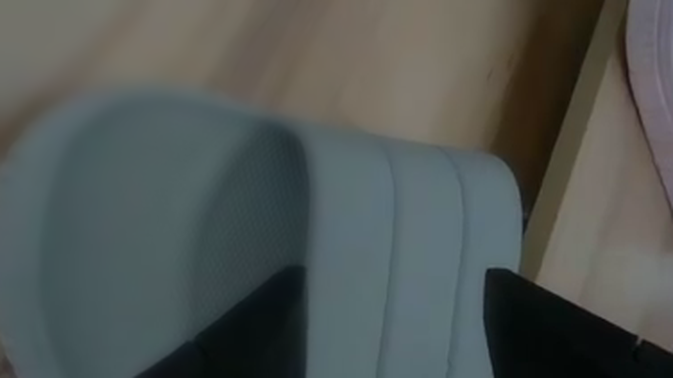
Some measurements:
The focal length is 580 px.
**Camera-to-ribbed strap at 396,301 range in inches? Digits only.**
5.8

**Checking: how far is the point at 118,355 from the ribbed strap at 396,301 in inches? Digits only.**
2.6

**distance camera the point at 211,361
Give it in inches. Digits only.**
2.7

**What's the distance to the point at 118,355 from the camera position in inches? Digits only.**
5.0

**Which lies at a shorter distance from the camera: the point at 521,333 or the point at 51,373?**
point at 521,333

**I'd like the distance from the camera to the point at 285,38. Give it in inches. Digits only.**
7.5

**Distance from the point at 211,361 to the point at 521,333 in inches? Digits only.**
1.9

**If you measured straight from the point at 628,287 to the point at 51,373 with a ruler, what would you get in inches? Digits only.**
11.0

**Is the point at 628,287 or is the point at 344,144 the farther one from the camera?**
point at 628,287

